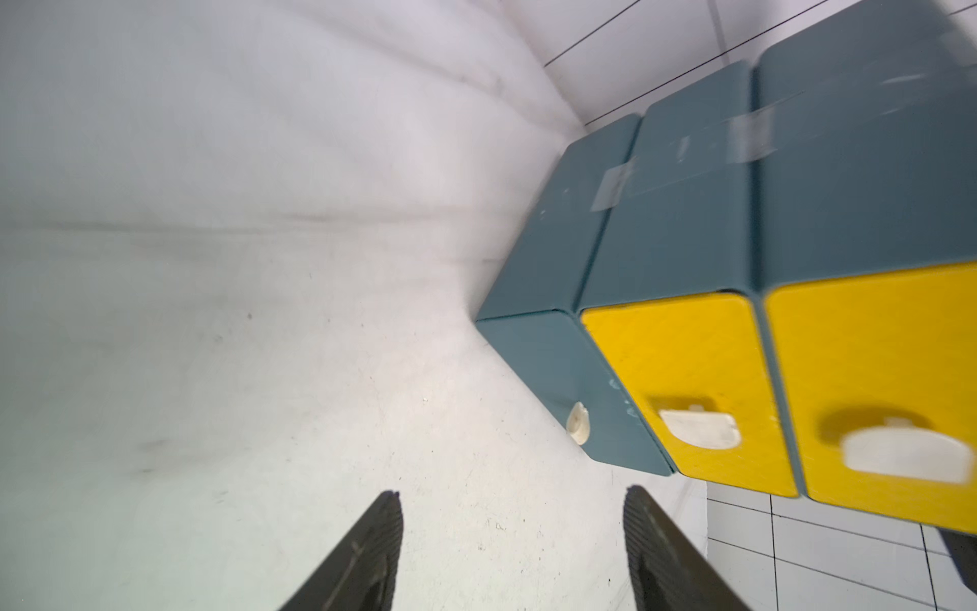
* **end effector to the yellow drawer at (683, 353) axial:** 70 millimeters
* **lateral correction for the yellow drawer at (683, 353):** 84 millimeters to the right
